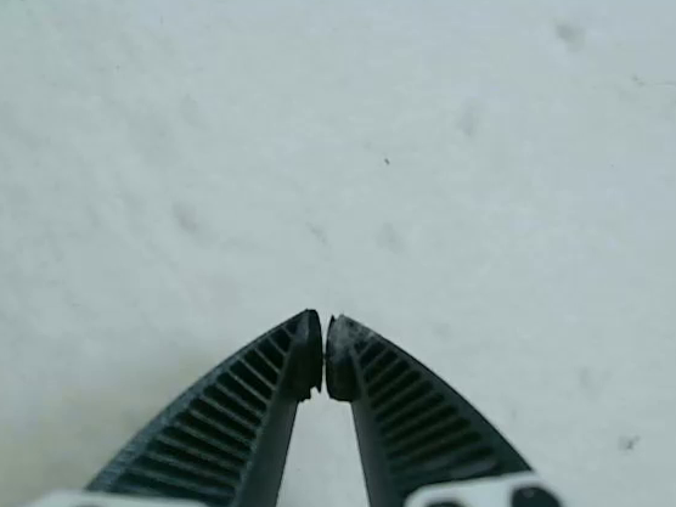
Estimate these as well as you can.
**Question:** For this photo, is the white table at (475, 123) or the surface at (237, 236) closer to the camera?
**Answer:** The surface at (237, 236), I think.

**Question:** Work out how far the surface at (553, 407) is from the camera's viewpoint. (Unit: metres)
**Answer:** The depth is 0.182 m.

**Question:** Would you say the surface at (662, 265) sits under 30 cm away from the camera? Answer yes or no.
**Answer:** Yes

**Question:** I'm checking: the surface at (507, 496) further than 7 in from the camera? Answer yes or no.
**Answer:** No

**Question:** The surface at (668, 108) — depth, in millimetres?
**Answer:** About 234 mm from the camera.

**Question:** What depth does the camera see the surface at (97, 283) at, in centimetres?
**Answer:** It's roughly 16.9 cm from the lens.

